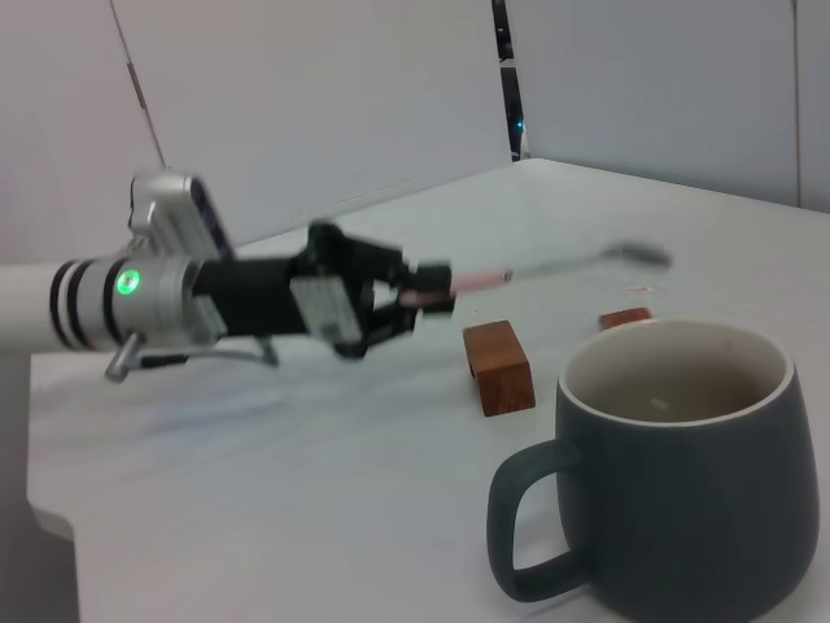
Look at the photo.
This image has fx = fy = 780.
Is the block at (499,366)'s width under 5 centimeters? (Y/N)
Y
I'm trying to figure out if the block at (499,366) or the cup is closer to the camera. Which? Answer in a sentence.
Depth-wise, of the block at (499,366) and the cup, the nearer is the cup.
